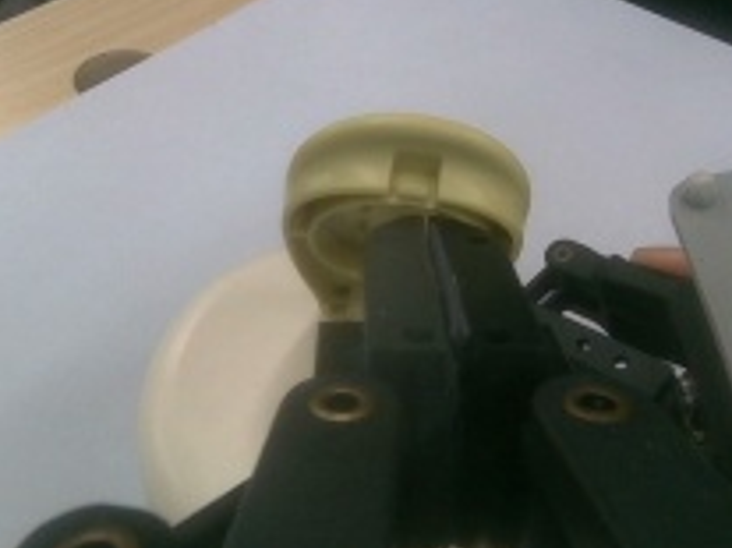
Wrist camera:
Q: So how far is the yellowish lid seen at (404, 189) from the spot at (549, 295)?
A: That's roughly 4.5 in.
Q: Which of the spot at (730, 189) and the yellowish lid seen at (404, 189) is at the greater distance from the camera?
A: Looks like the spot at (730, 189).
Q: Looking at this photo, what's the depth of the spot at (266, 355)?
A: It's about 5.3 in away.
